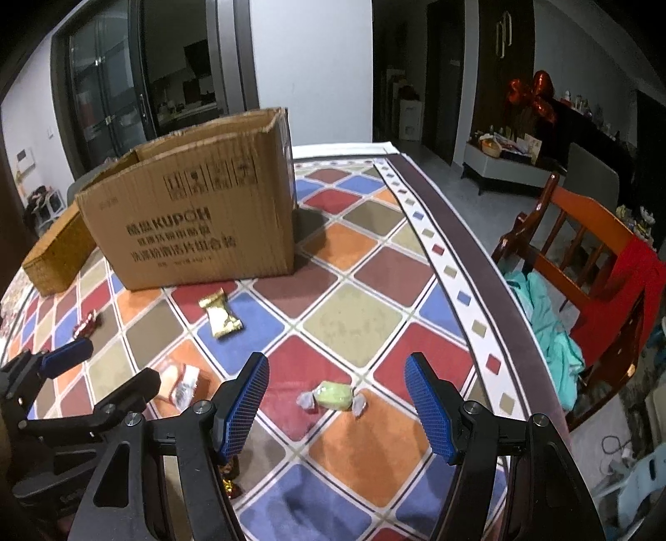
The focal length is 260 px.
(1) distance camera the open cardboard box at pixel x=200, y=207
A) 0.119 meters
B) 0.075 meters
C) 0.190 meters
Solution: C)
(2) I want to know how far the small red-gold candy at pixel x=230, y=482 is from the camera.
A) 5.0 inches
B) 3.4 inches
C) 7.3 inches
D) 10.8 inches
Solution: A)
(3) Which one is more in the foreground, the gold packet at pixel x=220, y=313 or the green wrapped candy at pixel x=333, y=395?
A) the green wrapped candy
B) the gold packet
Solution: A)
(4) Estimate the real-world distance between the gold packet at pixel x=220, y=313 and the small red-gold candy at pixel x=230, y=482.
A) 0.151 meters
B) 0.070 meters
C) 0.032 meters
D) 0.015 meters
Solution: A)
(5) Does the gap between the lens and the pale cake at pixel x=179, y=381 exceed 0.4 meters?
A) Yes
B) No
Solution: B)
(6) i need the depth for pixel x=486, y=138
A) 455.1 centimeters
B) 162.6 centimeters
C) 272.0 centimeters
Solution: B)
